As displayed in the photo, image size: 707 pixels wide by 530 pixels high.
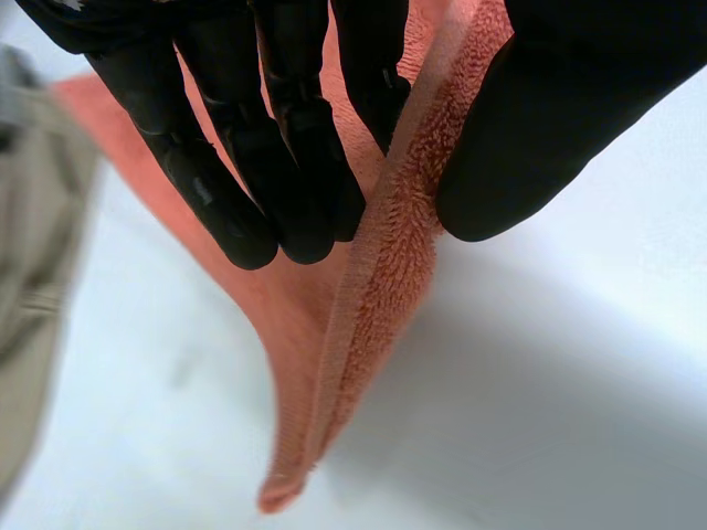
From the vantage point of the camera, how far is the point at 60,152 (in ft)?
1.149

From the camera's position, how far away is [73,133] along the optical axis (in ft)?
1.160

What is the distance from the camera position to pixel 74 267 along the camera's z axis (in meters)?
0.317

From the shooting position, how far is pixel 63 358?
292 millimetres

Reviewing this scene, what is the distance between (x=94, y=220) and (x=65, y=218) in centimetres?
2.8

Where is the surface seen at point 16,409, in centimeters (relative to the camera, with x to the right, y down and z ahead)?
(-22.4, 9.3, 28.5)

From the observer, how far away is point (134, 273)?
30.4cm

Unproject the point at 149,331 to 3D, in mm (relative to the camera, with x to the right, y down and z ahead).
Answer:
(-134, 41, 282)

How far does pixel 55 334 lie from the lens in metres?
0.301

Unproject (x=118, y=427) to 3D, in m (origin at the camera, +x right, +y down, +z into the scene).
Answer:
(-0.145, 0.098, 0.265)

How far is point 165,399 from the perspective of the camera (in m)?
0.263

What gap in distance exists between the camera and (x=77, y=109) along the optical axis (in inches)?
13.92

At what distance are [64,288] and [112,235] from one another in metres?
0.053

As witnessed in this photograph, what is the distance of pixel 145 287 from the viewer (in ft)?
0.974

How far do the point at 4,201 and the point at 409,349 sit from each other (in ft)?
1.030

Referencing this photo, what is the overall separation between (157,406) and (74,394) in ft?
0.212

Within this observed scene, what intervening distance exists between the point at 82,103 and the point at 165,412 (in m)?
0.263

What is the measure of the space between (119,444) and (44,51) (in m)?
0.449
